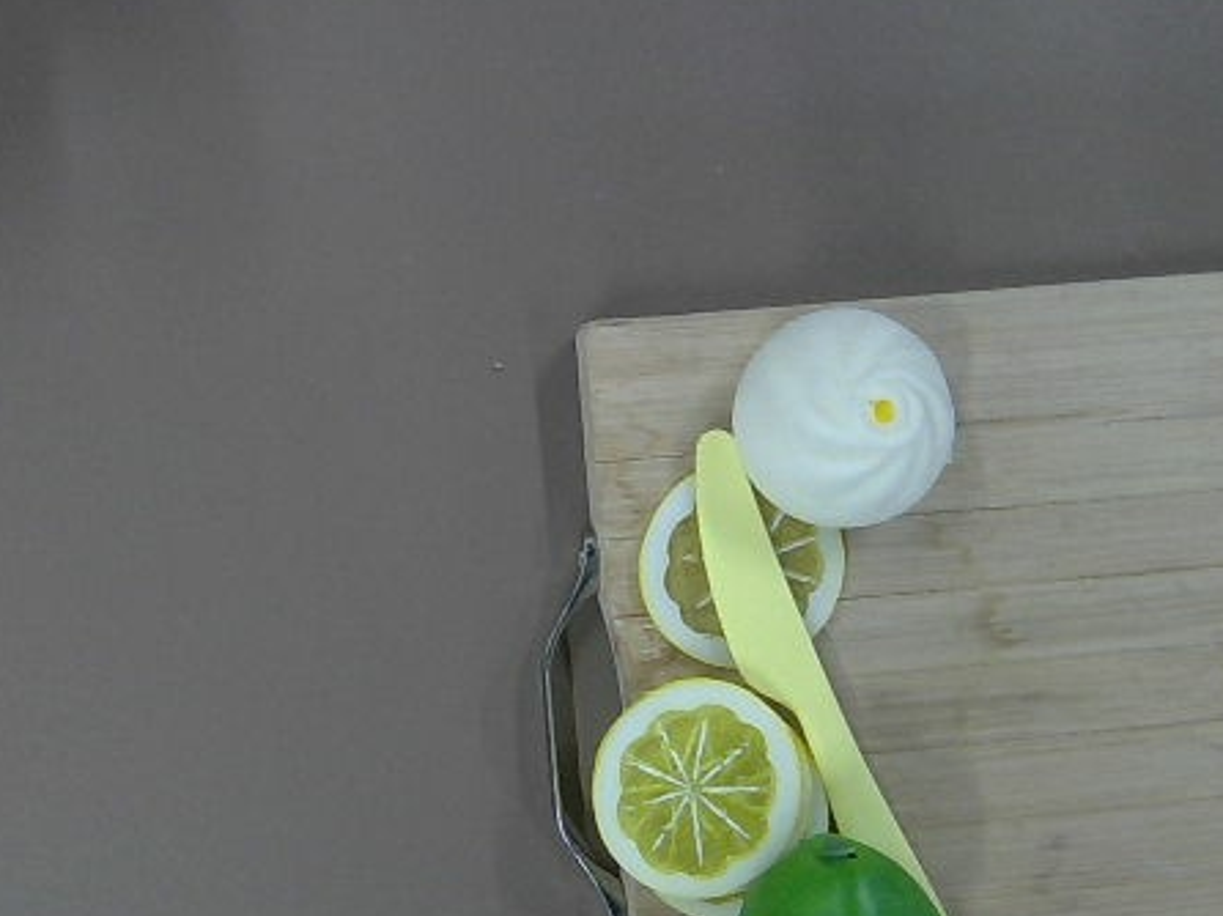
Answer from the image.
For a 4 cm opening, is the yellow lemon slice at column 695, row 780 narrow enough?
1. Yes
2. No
2
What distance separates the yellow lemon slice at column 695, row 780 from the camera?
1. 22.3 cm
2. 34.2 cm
2
